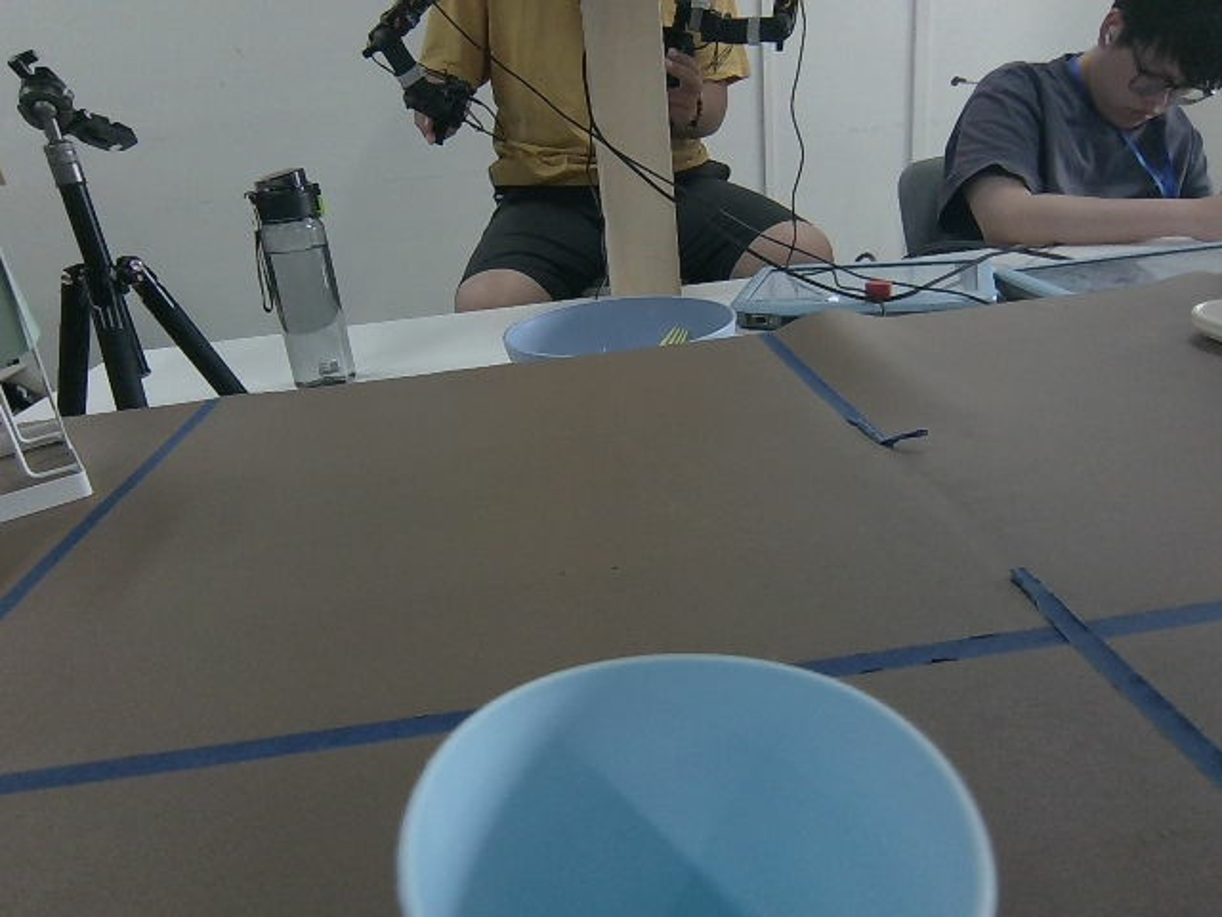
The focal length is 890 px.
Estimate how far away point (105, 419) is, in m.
0.62
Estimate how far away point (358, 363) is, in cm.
108.3
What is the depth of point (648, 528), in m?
0.39
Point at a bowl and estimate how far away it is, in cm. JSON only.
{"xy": [617, 323], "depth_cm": 82.7}
